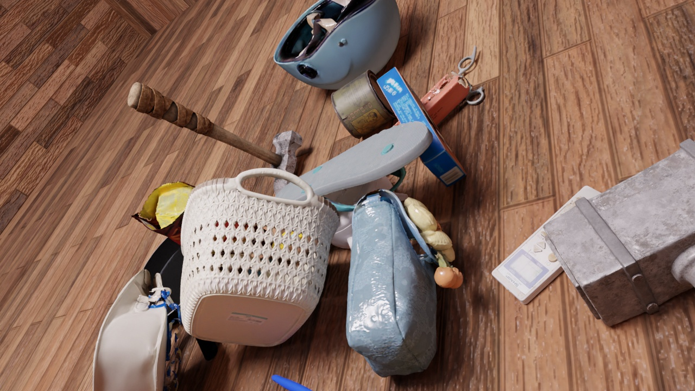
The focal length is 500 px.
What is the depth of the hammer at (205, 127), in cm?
81.7
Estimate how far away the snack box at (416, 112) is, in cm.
65.5
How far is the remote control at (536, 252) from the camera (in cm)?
50.3
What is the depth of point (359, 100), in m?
0.792
